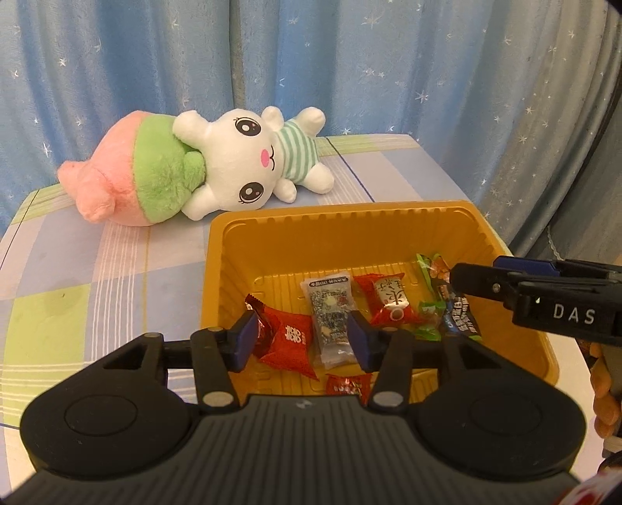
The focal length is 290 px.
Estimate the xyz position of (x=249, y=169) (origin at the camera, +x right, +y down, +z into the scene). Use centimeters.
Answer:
(-5.9, -8.3, 30.5)

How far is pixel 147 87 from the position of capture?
1.453 ft

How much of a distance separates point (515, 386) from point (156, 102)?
0.634 meters

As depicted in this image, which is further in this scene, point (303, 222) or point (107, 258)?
point (107, 258)

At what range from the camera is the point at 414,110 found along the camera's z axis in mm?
620

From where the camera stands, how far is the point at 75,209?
13.94 inches

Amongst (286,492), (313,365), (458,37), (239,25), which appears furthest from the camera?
(458,37)

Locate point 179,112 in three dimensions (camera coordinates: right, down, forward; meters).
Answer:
(-0.199, -0.215, 0.399)

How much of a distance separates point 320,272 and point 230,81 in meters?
0.357

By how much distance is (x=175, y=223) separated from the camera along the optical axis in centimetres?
33.9

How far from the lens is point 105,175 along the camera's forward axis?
247mm

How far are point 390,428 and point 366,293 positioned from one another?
22.1 cm

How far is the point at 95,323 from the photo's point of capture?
0.242 metres

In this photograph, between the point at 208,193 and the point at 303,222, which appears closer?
the point at 303,222

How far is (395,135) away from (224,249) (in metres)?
0.434

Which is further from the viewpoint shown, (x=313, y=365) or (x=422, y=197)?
(x=422, y=197)

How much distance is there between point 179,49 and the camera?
32.2 centimetres

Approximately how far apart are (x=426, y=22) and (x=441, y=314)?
59.2 centimetres

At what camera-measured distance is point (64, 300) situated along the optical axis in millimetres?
253

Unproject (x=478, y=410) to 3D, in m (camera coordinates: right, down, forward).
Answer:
(0.039, 0.037, 0.049)

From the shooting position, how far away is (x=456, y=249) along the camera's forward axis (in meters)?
0.291

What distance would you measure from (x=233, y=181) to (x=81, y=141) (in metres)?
0.391

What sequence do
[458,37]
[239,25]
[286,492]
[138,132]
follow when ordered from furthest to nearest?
[458,37] > [239,25] > [138,132] > [286,492]
